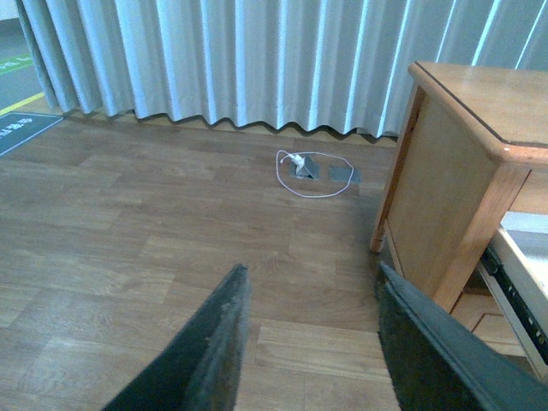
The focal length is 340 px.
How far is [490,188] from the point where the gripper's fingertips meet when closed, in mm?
400

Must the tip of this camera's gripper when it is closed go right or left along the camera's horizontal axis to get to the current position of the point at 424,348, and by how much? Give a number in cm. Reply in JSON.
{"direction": "right", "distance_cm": 2.2}

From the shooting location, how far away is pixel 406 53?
4.585ft

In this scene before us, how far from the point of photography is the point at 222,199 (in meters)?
1.19

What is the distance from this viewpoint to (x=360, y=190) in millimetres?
1284

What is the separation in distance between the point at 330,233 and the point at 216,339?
101.5 centimetres

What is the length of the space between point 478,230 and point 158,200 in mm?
968

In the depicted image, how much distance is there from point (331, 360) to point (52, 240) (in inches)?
32.82

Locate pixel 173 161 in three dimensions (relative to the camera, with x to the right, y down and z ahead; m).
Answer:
(-0.406, -0.198, 1.379)

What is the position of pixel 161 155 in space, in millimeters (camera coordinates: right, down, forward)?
(-466, -227, 1413)

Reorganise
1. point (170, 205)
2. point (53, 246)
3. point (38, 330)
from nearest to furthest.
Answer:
point (38, 330)
point (53, 246)
point (170, 205)

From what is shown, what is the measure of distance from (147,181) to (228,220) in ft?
1.24

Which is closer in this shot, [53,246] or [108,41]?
[53,246]

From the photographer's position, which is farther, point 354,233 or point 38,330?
point 354,233

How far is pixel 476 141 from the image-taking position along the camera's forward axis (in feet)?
1.36

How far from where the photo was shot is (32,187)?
1173 mm

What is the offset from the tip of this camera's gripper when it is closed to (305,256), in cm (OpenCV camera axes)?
(7.9, 11.3, 87.5)

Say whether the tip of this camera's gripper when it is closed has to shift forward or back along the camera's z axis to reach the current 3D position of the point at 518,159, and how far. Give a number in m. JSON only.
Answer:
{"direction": "forward", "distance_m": 0.270}

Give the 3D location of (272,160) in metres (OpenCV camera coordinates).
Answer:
(-0.005, -0.208, 1.433)

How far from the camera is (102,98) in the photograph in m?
1.62

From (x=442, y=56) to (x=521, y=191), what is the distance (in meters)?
1.19

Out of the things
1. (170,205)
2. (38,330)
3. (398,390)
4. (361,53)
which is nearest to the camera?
(398,390)

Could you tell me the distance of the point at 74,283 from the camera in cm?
85.0

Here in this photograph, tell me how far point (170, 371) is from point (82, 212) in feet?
3.87

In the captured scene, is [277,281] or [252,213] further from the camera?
[252,213]

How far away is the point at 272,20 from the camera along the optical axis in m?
1.38

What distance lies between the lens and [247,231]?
1.05 m
